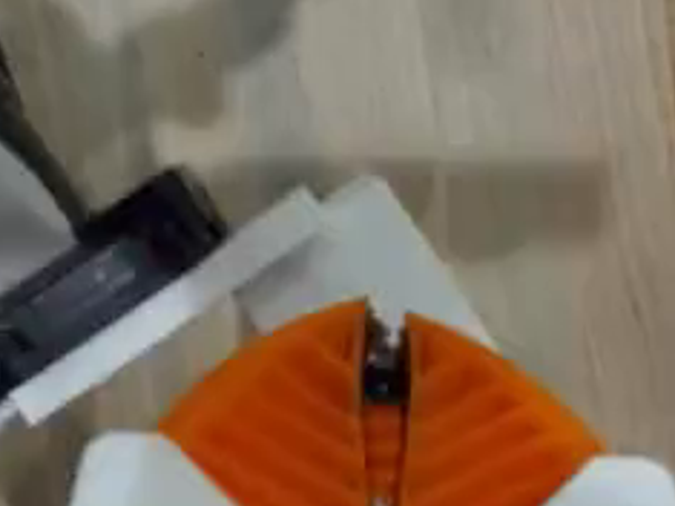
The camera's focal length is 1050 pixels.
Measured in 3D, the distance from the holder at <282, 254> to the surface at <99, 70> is 21.2 cm.
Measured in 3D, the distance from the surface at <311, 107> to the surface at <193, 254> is 19.8 cm.
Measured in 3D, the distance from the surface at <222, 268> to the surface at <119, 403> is 21.1 cm.
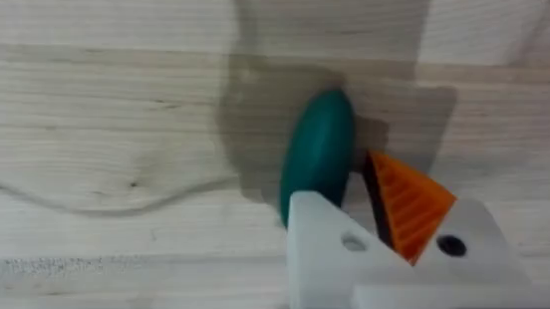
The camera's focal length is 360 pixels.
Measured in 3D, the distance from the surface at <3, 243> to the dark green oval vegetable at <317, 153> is 17.7 cm.
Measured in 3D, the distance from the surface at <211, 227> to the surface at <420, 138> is 12.1 cm.
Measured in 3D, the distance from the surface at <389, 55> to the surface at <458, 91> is 4.1 cm.
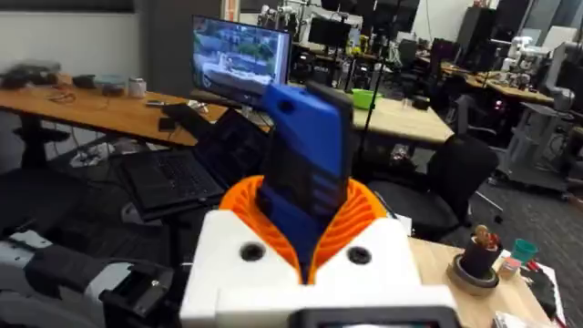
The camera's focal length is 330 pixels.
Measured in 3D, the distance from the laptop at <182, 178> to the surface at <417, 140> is 158.6 cm.
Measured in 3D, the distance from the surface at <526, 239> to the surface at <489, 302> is 219.5 cm.
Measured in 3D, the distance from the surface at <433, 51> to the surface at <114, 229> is 553.3 cm.
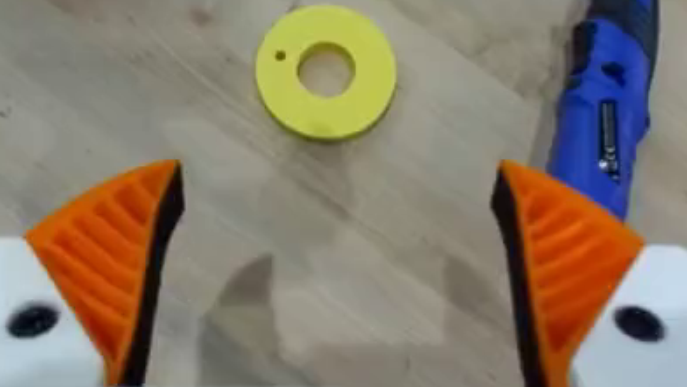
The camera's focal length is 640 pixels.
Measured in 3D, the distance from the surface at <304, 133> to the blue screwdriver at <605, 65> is 19.1 cm.
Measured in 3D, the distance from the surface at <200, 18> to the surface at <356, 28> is 10.3 cm.
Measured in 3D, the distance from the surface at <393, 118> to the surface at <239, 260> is 13.3 cm.
